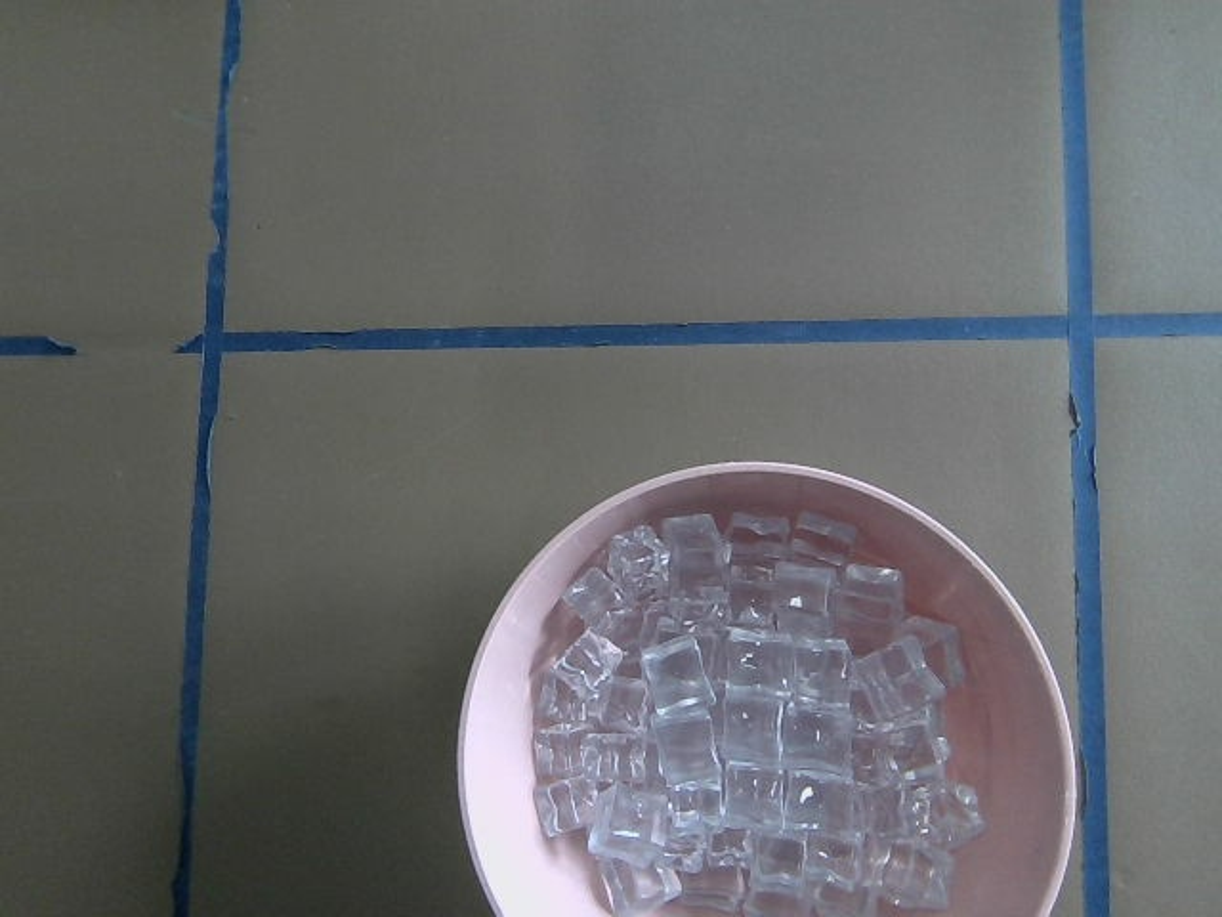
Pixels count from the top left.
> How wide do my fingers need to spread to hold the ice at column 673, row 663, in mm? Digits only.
22
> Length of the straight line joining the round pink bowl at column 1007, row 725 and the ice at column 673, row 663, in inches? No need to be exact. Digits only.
5
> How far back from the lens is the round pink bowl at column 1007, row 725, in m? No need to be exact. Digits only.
0.31
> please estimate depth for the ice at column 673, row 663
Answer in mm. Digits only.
341
